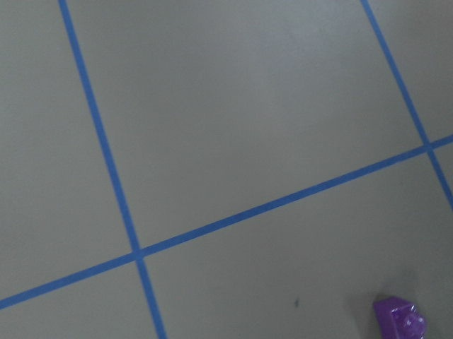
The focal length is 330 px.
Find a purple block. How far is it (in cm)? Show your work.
Position in the image: (400, 321)
Opposite edges: (376, 317), (423, 317)
Size in pixels = 423 − 376 = 47 px
Real size ≈ 5.6 cm
Distance = focal length × real size / size in pixels = 330 × 5.6 / 47 = 39.3 cm
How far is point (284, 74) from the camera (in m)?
0.446
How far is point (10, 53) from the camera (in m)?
0.419
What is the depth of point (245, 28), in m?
0.452
